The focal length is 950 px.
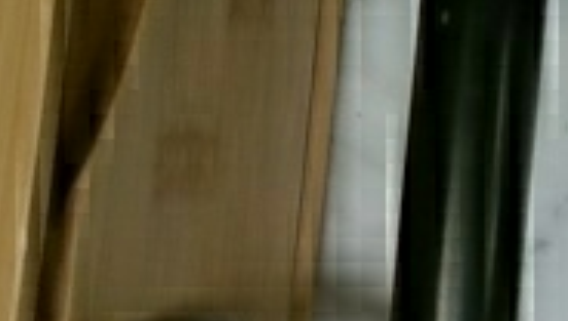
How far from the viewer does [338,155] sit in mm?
252

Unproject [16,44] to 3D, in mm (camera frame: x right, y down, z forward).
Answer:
(-34, -15, 128)

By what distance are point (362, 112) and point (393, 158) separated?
0.01 metres

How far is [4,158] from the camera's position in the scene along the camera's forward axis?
0.421 ft

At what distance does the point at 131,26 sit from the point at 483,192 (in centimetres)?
6.0

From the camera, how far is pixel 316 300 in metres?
0.25

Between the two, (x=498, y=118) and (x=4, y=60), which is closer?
(x=4, y=60)

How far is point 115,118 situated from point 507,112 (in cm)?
6.0

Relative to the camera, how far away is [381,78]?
0.25 meters

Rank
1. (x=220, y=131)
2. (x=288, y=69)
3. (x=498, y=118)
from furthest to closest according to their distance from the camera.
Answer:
(x=288, y=69), (x=220, y=131), (x=498, y=118)

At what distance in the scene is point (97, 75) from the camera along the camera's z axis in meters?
0.14

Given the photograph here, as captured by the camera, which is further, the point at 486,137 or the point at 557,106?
the point at 557,106

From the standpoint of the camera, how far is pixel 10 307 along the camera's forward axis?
0.13 m

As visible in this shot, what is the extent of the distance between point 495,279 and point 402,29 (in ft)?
0.37

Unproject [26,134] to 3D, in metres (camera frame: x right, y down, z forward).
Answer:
(-0.033, -0.003, 0.128)

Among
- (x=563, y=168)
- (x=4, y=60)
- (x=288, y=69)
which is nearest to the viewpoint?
(x=4, y=60)

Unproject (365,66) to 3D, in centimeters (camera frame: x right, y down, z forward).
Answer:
(2.2, -2.5, 25.1)

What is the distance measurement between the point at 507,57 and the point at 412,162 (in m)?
0.02

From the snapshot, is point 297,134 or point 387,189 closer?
point 297,134

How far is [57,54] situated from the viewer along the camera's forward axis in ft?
0.42

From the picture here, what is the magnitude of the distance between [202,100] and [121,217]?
3.0cm

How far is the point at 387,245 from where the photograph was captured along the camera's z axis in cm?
24.8

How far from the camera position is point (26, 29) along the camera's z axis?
0.13 metres
